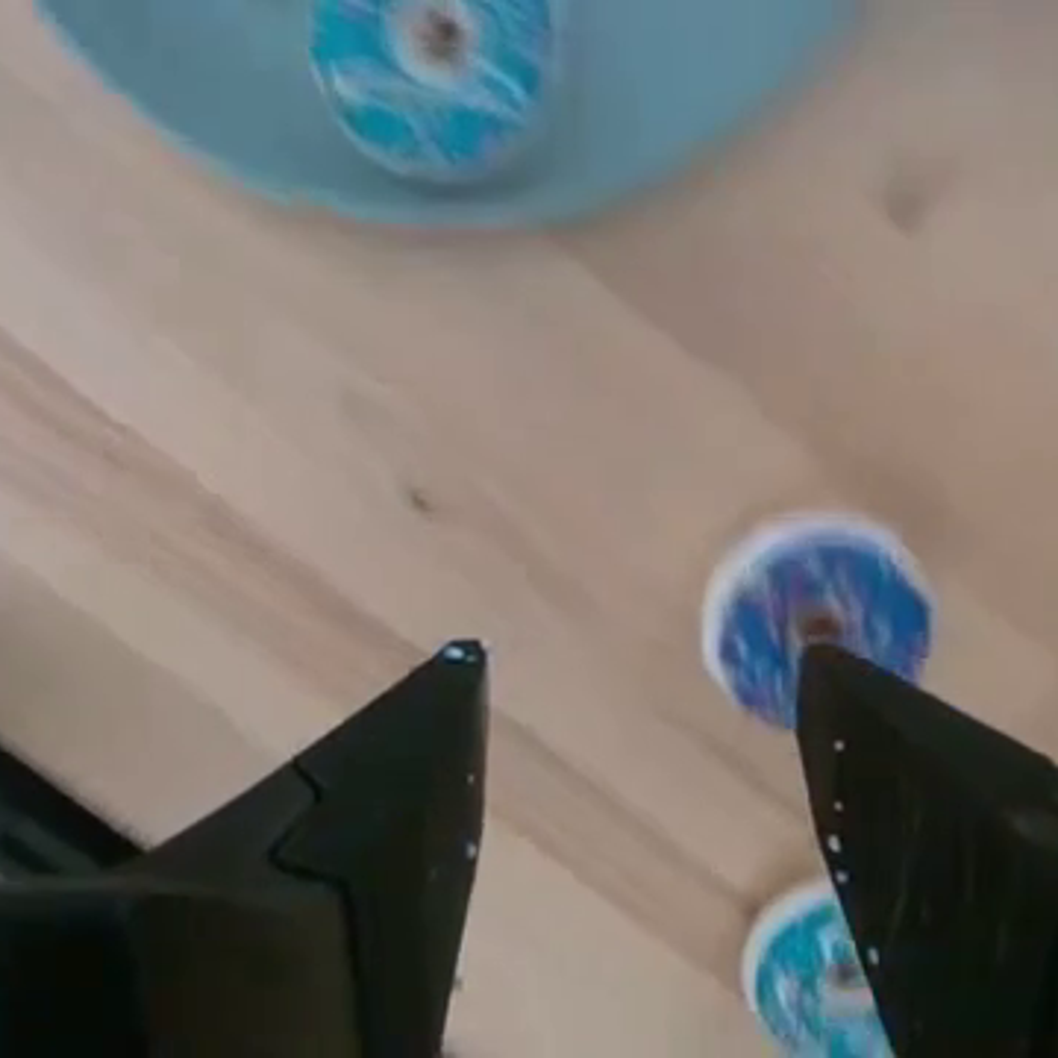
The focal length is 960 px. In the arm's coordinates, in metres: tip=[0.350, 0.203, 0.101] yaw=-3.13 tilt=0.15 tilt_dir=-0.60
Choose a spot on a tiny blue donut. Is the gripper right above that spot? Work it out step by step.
Tiny blue donut: pixel (815, 621)
Going straight down, the gripper lands at: (677, 482)
Gap right in the image ≈ 0.030 m
Gap up in the image ≈ -0.025 m
Image right, in the arm's axes = (cos(yaw), sin(yaw)) = (cos(-3.13), sin(-3.13)) = (-1.000, -0.012)
Image up, in the arm's axes = (-sin(yaw), cos(yaw)) = (0.012, -1.000)
Move = gap right · image right + gap up · image up = 0.030 · (-1.000, -0.012) + (-0.025) · (0.012, -1.000) = (-0.030, 0.025) m
New position = tip + move = (0.350, 0.203) + (-0.030, 0.025) = (0.320, 0.228) m
Distance to move = √((-0.030)² + 0.025²) = 0.039 m
Lined up (within 0.02 m)? 0.039 ≥ 0.02, so no
